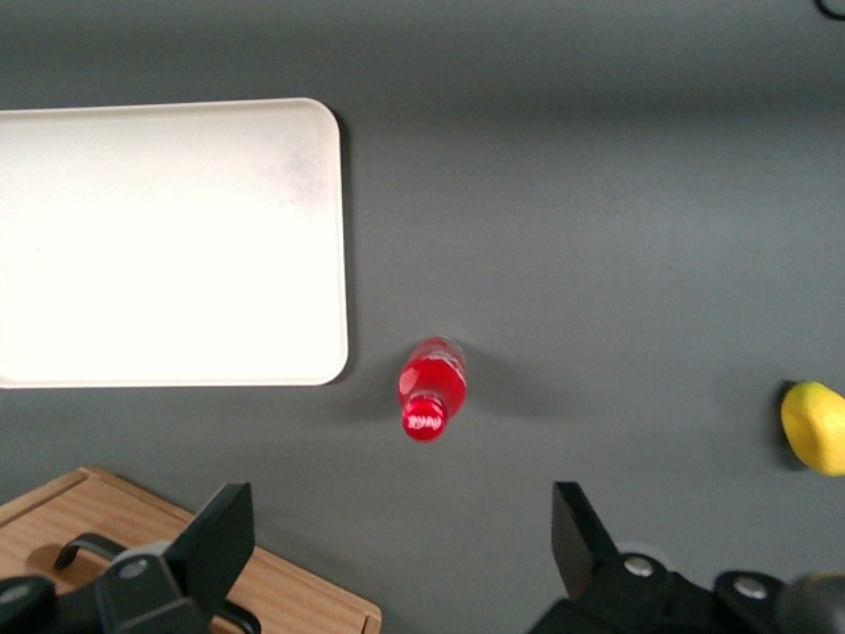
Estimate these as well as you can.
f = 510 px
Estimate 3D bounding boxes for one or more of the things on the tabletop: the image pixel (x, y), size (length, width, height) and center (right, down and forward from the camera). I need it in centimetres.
- red plastic bottle: [432, 382], [4.5, 4.2, 18.4], [1.1, 4.2, 39.9] cm

